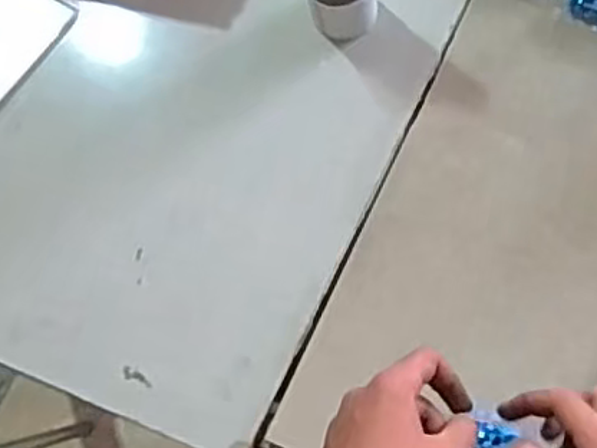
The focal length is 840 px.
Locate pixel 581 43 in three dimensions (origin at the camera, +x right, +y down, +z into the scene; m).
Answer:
(0.254, -0.163, 0.722)

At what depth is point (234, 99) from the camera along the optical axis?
772 millimetres

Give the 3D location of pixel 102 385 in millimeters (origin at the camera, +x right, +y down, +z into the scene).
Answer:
(-143, 124, 699)

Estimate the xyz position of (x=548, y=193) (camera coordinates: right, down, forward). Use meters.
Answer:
(0.214, -0.027, 0.694)

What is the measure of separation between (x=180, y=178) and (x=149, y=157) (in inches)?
1.28

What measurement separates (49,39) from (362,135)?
0.958 ft

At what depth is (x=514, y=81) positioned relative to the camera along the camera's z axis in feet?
2.369

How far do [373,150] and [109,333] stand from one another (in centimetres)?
25.7

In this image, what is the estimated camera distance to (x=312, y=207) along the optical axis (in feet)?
2.395

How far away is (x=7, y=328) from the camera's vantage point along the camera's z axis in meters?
0.713

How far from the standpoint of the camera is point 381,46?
75.9 cm

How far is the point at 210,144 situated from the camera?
0.766m

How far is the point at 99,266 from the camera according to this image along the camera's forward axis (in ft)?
2.398

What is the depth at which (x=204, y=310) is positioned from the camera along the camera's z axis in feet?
2.354

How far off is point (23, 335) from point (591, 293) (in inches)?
17.56

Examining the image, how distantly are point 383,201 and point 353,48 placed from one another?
149mm

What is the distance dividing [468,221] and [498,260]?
4.2 centimetres

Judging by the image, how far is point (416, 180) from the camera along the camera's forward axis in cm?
71.5
